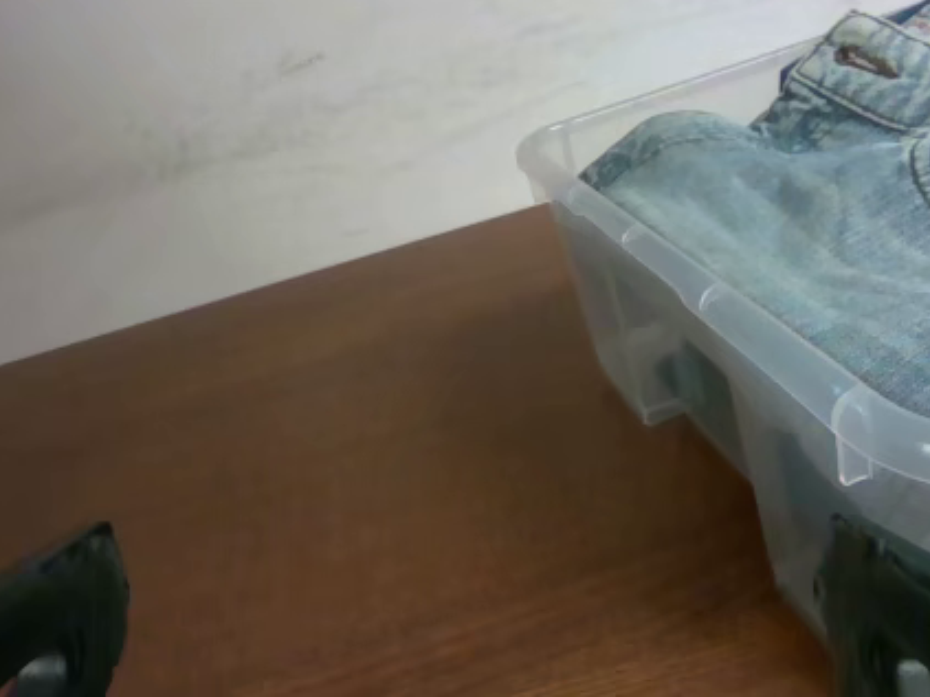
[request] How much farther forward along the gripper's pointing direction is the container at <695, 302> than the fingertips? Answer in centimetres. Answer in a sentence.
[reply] The approach depth from the fingertips to the container at <695, 302> is about 12.3 cm.
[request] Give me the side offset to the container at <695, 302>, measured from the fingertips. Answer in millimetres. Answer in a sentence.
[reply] The left/right displacement of the container at <695, 302> relative to the tool tip is 67 mm right.
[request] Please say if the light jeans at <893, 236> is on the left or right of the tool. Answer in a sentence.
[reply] From the hand's current position, the light jeans at <893, 236> is to the right.
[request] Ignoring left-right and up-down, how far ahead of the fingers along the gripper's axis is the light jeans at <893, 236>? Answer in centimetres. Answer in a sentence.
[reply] Only counting the approach direction, the light jeans at <893, 236> is forward of the fingertip plane by 15.9 cm.
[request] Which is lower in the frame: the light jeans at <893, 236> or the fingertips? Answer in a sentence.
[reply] In the frame, the fingertips appear lower than the light jeans at <893, 236>.
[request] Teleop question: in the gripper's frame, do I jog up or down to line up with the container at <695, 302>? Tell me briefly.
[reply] It's down in the gripper's frame.
